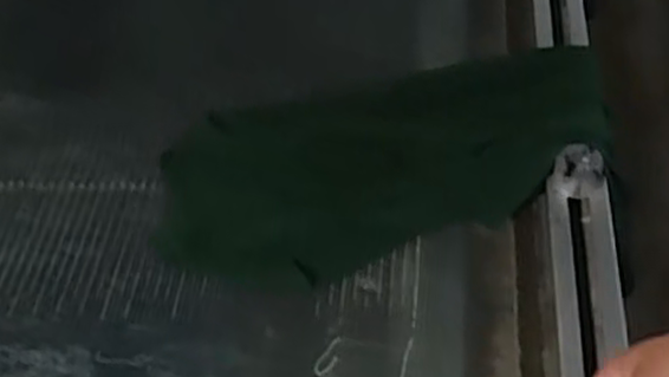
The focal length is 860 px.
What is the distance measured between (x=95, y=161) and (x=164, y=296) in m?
0.187

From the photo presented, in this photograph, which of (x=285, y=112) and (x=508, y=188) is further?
(x=285, y=112)

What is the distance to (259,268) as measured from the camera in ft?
2.415

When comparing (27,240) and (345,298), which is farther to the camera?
(27,240)

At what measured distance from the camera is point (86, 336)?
720 mm

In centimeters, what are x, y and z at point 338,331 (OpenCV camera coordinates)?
(0.4, 11.5, 69.6)

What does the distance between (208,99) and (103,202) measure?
0.470 ft

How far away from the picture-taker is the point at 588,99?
30.40 inches

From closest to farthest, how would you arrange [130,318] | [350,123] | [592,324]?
1. [592,324]
2. [130,318]
3. [350,123]

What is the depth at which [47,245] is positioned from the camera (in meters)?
0.787

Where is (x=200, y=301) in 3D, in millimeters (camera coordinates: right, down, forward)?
(-113, 95, 730)

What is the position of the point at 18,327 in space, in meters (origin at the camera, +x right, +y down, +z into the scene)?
(-0.263, 0.116, 0.732)

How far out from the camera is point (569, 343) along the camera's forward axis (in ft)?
2.077

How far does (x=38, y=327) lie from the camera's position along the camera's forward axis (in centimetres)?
72.9

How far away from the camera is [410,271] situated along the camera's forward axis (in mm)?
730

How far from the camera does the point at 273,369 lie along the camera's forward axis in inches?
27.08

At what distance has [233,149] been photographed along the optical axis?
2.755ft

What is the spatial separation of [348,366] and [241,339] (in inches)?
3.66

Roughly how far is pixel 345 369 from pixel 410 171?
0.611 feet

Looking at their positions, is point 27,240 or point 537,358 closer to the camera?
point 537,358

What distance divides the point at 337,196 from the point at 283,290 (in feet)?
0.336

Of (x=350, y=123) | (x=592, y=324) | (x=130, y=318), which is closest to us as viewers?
(x=592, y=324)

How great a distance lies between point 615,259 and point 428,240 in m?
0.161
